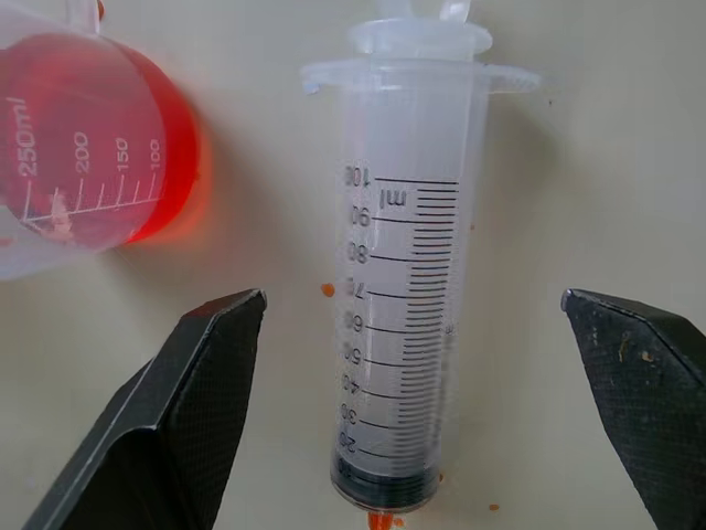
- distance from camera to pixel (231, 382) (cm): 7.7
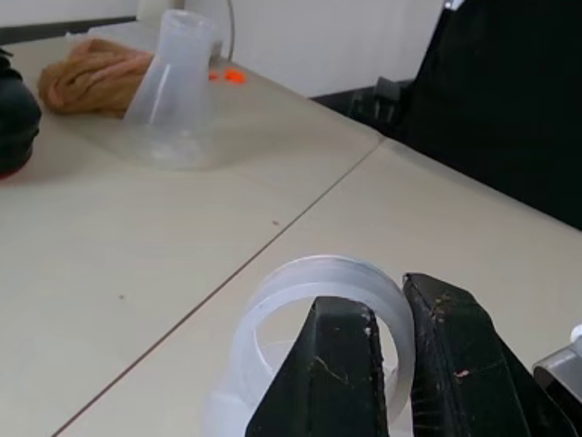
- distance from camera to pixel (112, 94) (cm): 58.4
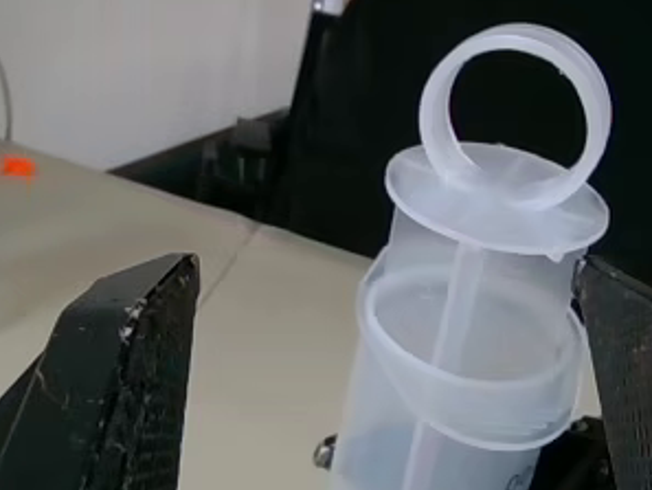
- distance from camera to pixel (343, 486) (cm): 17.0
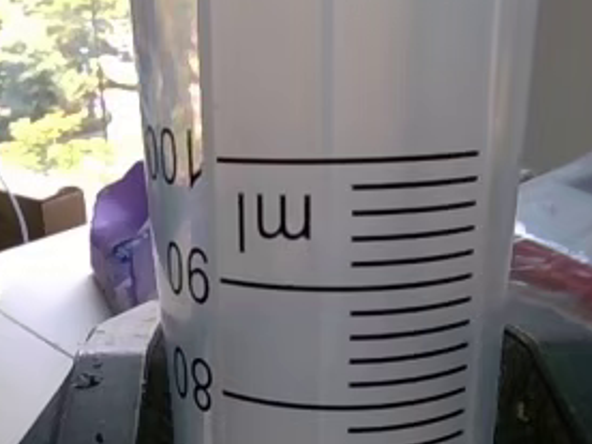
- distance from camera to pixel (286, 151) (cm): 6.7
